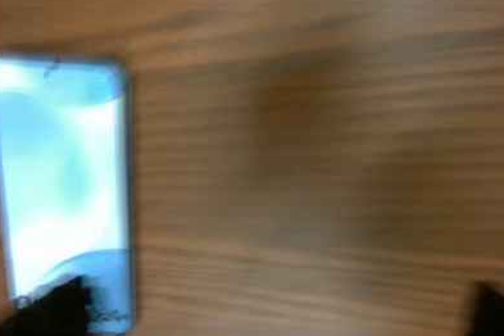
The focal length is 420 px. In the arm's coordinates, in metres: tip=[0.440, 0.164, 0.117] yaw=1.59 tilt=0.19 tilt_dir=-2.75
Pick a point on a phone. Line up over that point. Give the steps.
Phone: at (54, 96)
Going straight down, the gripper lands at: (304, 158)
Gap right in the image ≈ -0.125 m
Gap up in the image ≈ 0.030 m
Image right, in the arm's axes = (cos(yaw), sin(yaw)) = (cos(1.59), sin(1.59)) = (-0.019, 1.000)
Image up, in the arm's axes = (-sin(yaw), cos(yaw)) = (-1.000, -0.019)
Move = gap right × image right + gap up × image up = -0.125 × (-0.019, 1.000) + 0.030 × (-1.000, -0.019) = (-0.028, -0.126) m
Goal = tip + move = (0.440, 0.164) + (-0.028, -0.126) = (0.412, 0.038) m
Length of the move = √((-0.028)² + (-0.126)²) = 0.129 m
Already lined up (within 0.02 m)? 0.129 ≥ 0.02, so no
